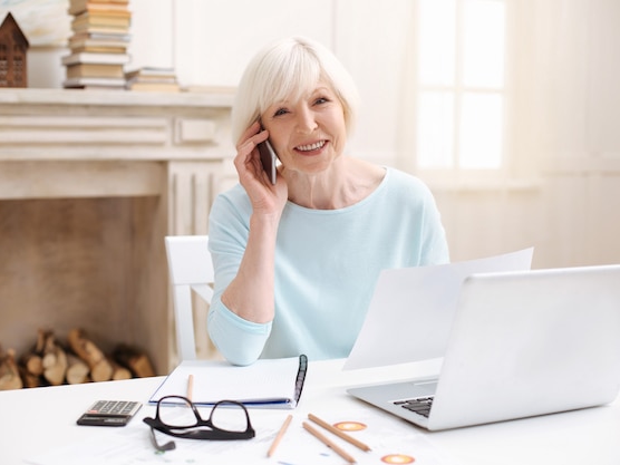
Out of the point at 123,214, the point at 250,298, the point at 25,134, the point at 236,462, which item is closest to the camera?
the point at 236,462

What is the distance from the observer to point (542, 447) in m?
1.11

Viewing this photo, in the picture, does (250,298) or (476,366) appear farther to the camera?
(250,298)

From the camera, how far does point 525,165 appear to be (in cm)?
389

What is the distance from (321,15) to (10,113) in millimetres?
1378

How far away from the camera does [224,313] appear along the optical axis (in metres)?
1.58

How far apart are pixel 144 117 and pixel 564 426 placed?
6.76 ft

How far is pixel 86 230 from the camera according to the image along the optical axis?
3388 millimetres

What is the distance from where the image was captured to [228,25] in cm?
342

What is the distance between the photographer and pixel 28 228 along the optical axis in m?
3.31

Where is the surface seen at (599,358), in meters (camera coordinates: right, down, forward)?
(0.41, 0.18, 1.23)

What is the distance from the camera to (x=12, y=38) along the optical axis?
9.40 feet

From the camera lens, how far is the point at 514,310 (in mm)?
1096

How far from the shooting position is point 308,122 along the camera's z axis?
1.70 metres

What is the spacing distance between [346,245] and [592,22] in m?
2.56

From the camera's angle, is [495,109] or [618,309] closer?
[618,309]

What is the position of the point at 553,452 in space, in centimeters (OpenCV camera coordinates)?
(31, 28, 109)

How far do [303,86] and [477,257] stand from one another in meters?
2.25

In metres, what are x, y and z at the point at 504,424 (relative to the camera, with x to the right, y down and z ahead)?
(0.26, 0.26, 1.19)

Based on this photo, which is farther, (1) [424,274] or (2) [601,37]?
(2) [601,37]

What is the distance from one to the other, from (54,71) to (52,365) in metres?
1.07

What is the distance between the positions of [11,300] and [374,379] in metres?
2.24

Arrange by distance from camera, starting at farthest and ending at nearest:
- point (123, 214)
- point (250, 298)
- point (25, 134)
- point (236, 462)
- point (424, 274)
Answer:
point (123, 214) → point (25, 134) → point (250, 298) → point (424, 274) → point (236, 462)
